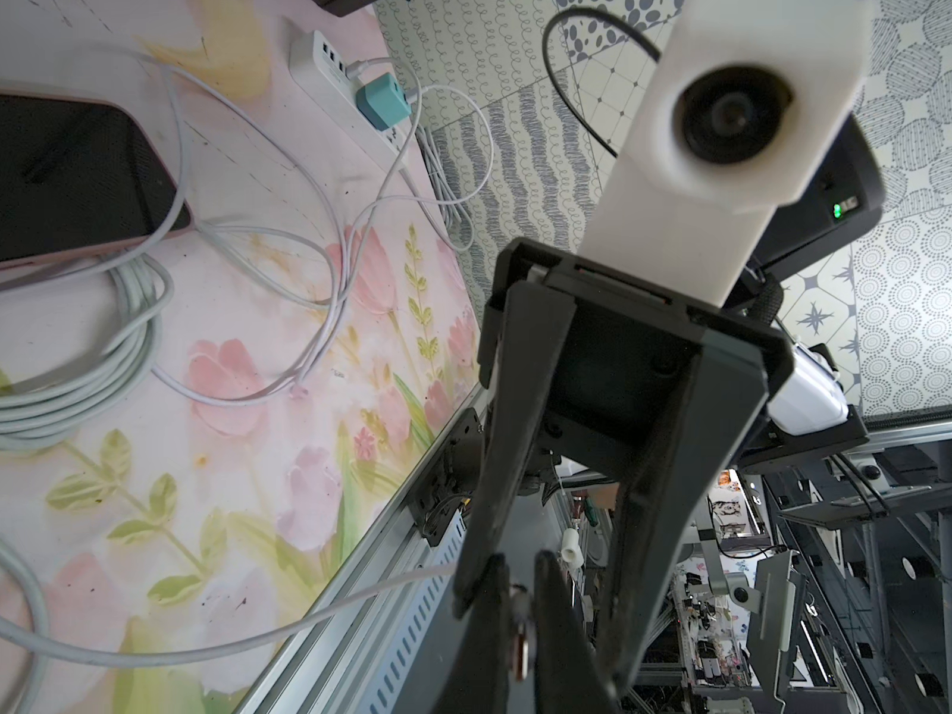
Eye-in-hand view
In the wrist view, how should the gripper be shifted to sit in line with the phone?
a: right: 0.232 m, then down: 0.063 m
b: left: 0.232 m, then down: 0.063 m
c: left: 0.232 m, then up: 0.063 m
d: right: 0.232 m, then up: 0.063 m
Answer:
c
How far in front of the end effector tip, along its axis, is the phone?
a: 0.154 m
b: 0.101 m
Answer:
a
